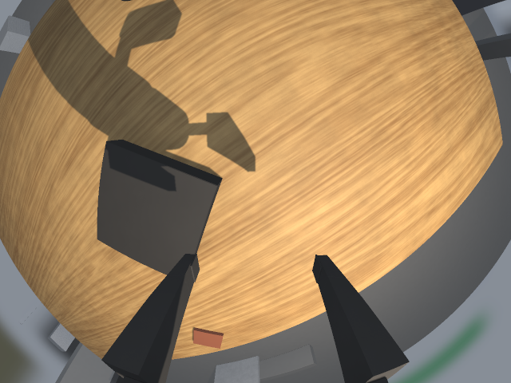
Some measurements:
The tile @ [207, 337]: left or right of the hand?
Left.
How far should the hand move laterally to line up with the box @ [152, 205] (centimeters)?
12.3 centimeters left.
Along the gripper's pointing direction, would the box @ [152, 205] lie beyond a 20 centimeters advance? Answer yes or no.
No.
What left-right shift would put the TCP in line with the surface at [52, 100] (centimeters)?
37.4 centimeters left.
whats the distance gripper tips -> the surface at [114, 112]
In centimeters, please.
27.1 centimeters.
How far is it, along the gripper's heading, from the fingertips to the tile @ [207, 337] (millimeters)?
107 millimeters.
